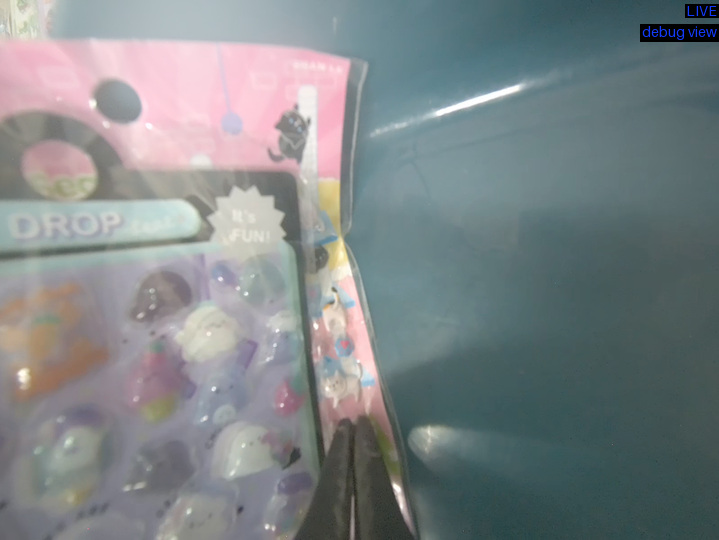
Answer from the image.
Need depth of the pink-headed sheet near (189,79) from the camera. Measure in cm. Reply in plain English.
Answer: About 7cm.
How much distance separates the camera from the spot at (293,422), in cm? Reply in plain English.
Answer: Around 11cm.
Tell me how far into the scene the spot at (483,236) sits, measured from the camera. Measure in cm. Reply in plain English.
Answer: Looks like 7cm.
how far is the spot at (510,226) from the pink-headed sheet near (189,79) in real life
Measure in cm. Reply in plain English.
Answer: Roughly 8cm in a straight line.
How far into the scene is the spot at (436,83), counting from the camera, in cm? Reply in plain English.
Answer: Maybe 7cm.
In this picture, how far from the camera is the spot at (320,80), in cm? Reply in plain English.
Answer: 8cm from the camera.
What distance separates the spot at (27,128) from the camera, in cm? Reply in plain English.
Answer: Looks like 7cm.
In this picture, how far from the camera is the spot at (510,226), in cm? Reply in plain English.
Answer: Somewhere near 6cm.
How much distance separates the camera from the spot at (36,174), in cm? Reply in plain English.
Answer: Depth: 7cm.
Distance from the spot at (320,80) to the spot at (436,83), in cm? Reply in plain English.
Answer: Somewhere around 3cm.
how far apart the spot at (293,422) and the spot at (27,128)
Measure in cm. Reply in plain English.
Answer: Best guess: 10cm.
